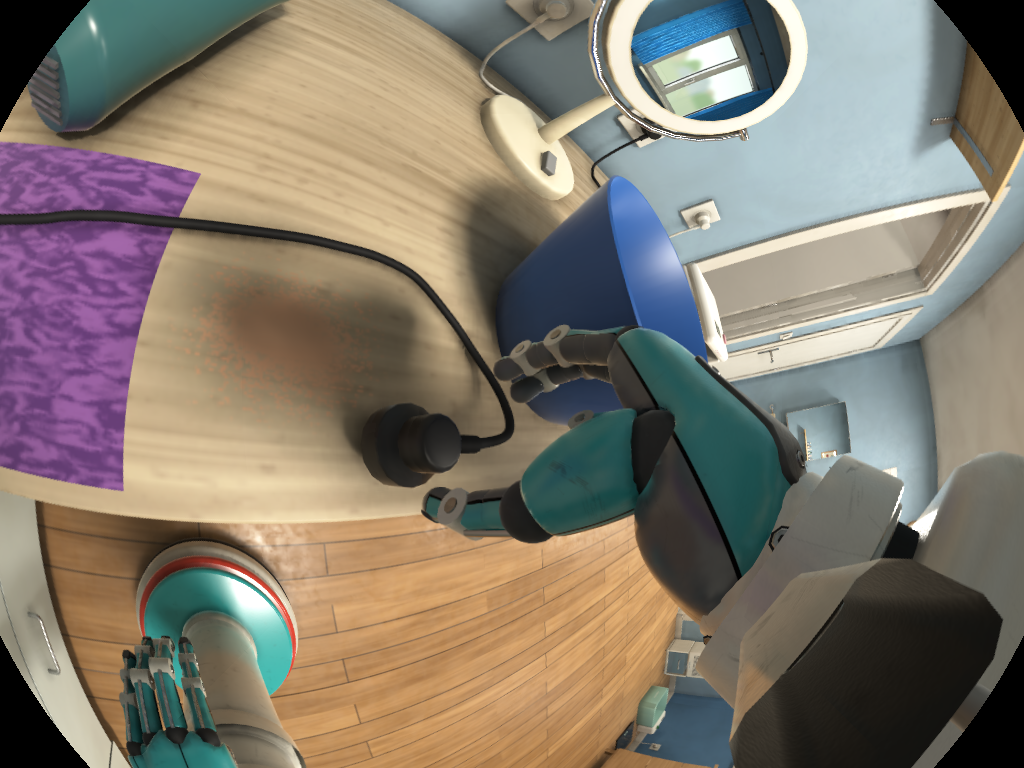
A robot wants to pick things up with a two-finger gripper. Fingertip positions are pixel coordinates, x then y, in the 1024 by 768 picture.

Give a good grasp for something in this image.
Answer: [[388, 381], [402, 510]]

